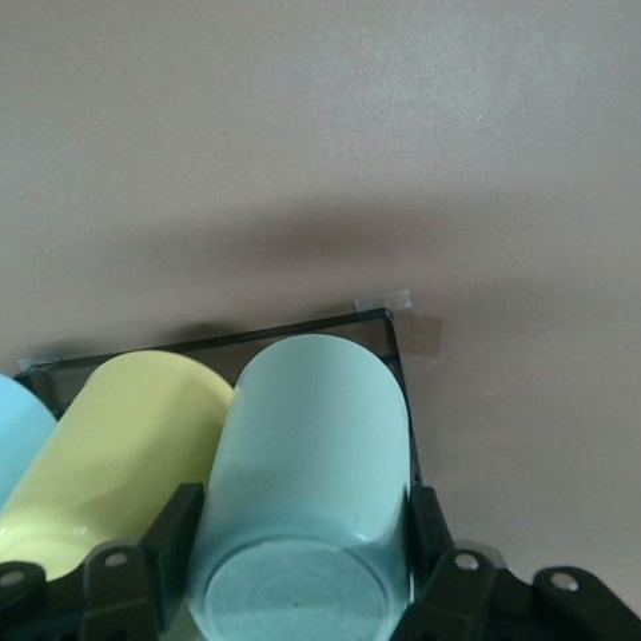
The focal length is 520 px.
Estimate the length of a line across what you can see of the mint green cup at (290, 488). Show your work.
True size ≈ 5.6 cm
Endpoints: (208, 488), (407, 488)
Size in pixels = 407 − 208 = 199 px
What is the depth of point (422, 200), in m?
0.265
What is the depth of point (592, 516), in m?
0.317
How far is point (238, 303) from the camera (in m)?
0.289
